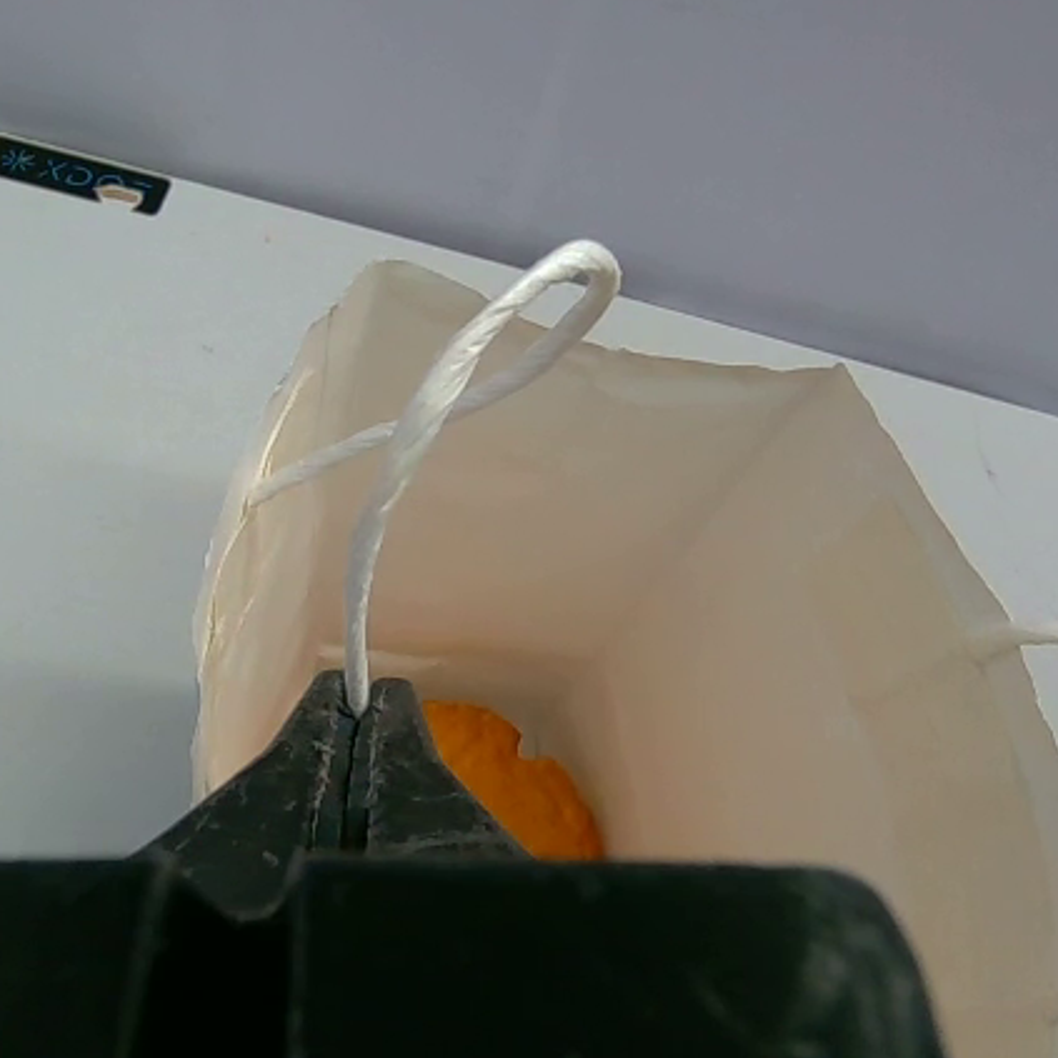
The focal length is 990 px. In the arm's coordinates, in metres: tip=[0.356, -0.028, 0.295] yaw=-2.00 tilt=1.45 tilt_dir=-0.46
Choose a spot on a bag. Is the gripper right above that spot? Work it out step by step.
Bag: at (686, 566)
Where the gripper would land: (244, 1006)
Gap right in the picture ≈ 0.113 m
Gap up in the picture ≈ 0.102 m
Picture right, in the arm's axes = (cos(yaw), sin(yaw)) = (cos(-2.00), sin(-2.00)) = (-0.416, -0.909)
Picture up, in the arm's axes = (-sin(yaw), cos(yaw)) = (0.909, -0.416)
Move = gap right × picture right + gap up × picture up = 0.113 × (-0.416, -0.909) + 0.102 × (0.909, -0.416) = (0.046, -0.145) m
Goal = tip + move = (0.356, -0.028) + (0.046, -0.145) = (0.402, -0.173) m
Length of the move = √(0.046² + (-0.145)²) = 0.152 m
Lined up (within 0.02 m)? 0.152 ≥ 0.02, so no
